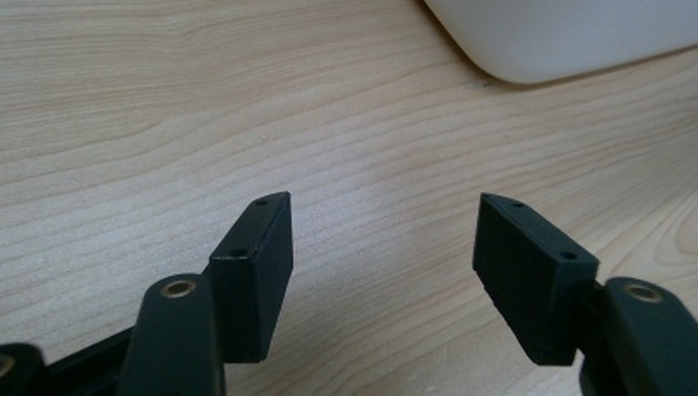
Measured from the camera, the closer of pixel column 321, row 268 and pixel column 549, row 218 is pixel column 321, row 268.
Along the camera's viewing axis, pixel column 127, row 237 is 12.6 cm out.
Subtracting the depth of pixel column 81, row 283 from that of pixel column 136, row 47 gives 4.9 cm.
Along the camera's viewing axis, pixel column 450, row 330 is 13.0 cm out.
From the lens, pixel column 120, row 213 is about 13.0 cm away.
The estimated distance from pixel column 136, row 47 to pixel column 120, row 213 is 8.3 cm.
The direct distance between pixel column 321, row 268 and pixel column 81, row 283 works out to 7.7 cm.
